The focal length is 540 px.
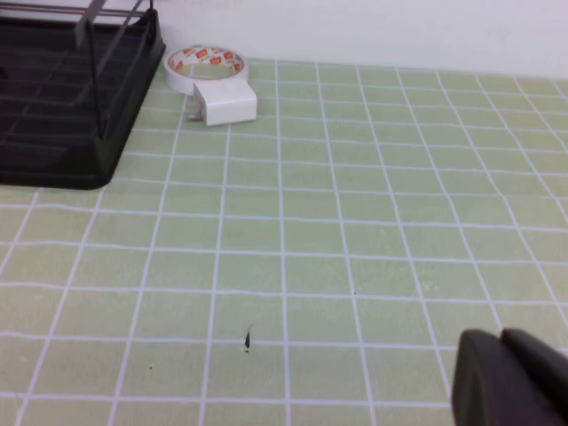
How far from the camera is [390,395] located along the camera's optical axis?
0.319 meters

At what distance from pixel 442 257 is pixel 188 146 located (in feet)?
0.800

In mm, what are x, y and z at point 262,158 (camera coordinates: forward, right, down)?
(490, -18, -61)

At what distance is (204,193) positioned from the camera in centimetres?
44.5

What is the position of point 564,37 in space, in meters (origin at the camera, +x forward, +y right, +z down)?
(0.642, 0.334, -0.222)

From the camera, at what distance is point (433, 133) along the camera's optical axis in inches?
21.59

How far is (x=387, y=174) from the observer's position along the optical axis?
1.598ft

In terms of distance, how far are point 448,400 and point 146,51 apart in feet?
1.493

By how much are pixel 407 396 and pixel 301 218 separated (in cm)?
16.5

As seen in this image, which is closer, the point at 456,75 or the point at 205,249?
the point at 205,249

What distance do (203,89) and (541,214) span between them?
0.329 metres

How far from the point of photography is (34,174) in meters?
0.434

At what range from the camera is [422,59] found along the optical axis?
65.6 cm

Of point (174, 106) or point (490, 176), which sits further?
point (174, 106)

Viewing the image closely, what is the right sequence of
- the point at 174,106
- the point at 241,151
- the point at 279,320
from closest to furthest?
1. the point at 279,320
2. the point at 241,151
3. the point at 174,106

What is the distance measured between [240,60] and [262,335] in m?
0.374

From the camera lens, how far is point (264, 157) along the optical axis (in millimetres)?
491

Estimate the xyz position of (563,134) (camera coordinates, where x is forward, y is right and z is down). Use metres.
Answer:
(0.568, 0.294, -0.095)

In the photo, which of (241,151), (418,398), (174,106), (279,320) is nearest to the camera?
(418,398)

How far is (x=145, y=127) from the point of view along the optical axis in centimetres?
51.3

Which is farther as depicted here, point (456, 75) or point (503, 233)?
point (456, 75)

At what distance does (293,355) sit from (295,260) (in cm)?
8.3

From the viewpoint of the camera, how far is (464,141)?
1.777 ft
